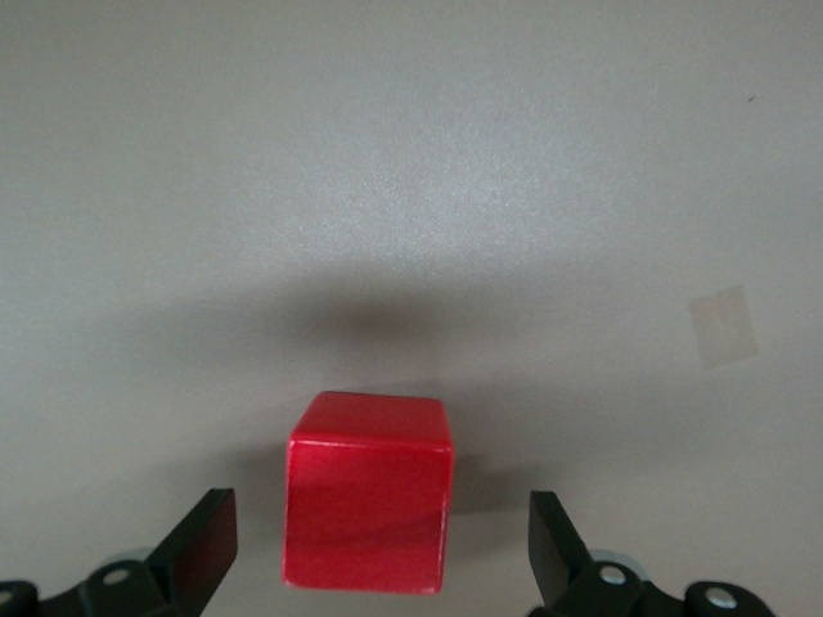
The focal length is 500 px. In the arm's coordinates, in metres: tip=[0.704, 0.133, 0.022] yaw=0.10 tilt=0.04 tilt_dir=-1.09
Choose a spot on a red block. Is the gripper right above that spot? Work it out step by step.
Red block: at (369, 492)
Going straight down, the gripper lands at: (384, 502)
Offset right in the picture ≈ -0.004 m
Offset up in the picture ≈ 0.010 m
Picture right, in the arm's axes = (cos(yaw), sin(yaw)) = (cos(0.10), sin(0.10)) = (0.995, 0.100)
Picture up, in the arm's axes = (-sin(yaw), cos(yaw)) = (-0.100, 0.995)
Move = offset right × picture right + offset up × picture up = -0.004 × (0.995, 0.100) + 0.010 × (-0.100, 0.995) = (-0.005, 0.010) m
Target = tip + move = (0.704, 0.133) + (-0.005, 0.010) = (0.699, 0.143) m
Distance to move = √((-0.005)² + 0.010²) = 0.011 m
Lined up (within 0.02 m)? 0.011 < 0.02, so yes
